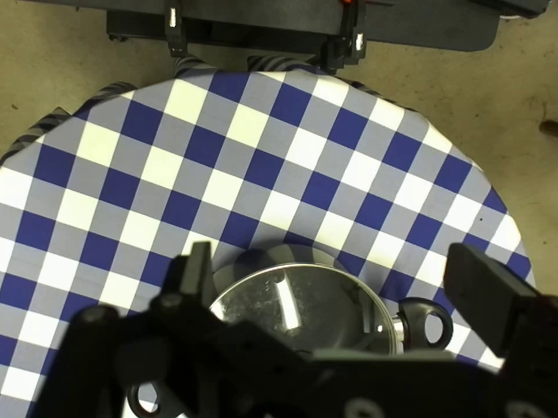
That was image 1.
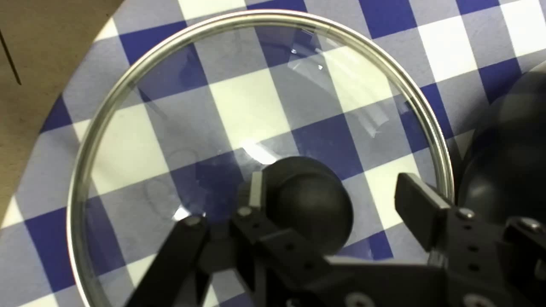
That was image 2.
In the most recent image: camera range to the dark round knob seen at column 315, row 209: 0.145 metres.
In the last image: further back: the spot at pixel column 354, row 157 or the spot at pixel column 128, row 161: The spot at pixel column 354, row 157.
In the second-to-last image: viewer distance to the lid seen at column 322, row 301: 0.594 metres.
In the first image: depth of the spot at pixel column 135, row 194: 0.523 metres.
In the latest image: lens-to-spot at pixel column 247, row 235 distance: 0.108 metres.
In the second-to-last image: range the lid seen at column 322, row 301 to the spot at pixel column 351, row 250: 0.082 metres.
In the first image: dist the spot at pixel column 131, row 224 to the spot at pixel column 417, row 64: 1.146 metres.
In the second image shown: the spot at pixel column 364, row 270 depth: 0.094 metres.
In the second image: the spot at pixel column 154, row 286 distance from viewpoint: 0.084 metres.
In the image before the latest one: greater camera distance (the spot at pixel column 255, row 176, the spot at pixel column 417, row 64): The spot at pixel column 417, row 64.
